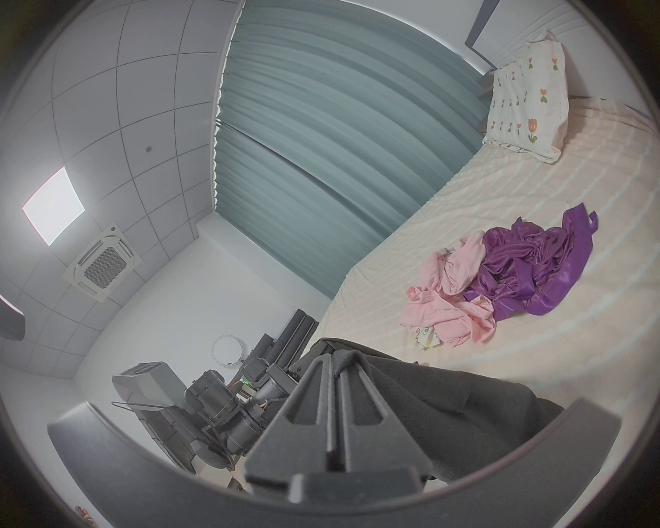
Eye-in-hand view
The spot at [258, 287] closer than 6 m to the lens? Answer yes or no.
Yes
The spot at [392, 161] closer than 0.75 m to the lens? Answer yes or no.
No
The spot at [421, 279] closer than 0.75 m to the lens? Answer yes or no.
Yes
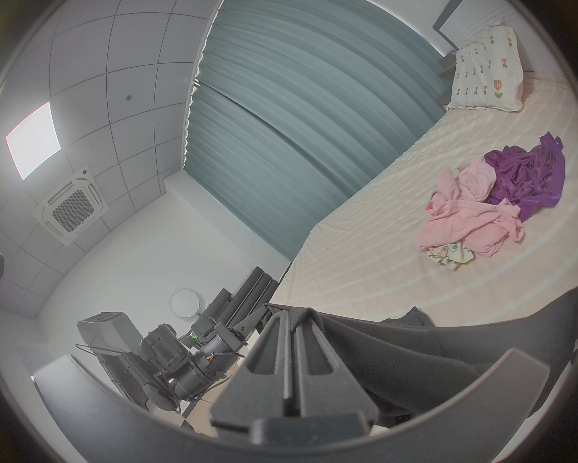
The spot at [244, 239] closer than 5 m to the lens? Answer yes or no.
Yes
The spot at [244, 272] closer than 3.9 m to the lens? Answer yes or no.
Yes
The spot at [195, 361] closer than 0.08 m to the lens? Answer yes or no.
No
